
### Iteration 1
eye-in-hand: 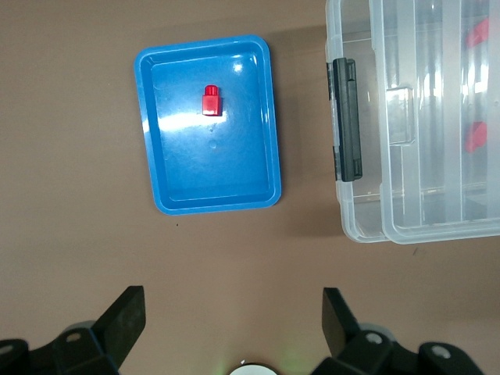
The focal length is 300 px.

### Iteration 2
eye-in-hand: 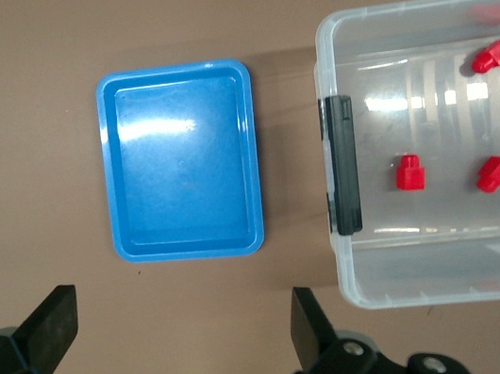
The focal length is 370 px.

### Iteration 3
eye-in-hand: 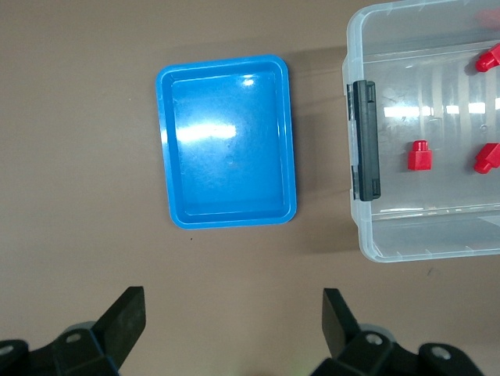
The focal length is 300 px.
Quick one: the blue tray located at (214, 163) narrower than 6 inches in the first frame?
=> Nope
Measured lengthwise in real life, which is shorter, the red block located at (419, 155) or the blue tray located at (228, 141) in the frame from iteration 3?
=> red block
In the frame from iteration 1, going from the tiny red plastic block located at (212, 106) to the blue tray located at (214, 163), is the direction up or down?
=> down
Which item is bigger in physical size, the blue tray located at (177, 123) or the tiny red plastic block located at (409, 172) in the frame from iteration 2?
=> blue tray
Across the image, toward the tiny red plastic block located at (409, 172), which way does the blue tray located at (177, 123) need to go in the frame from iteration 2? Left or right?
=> right
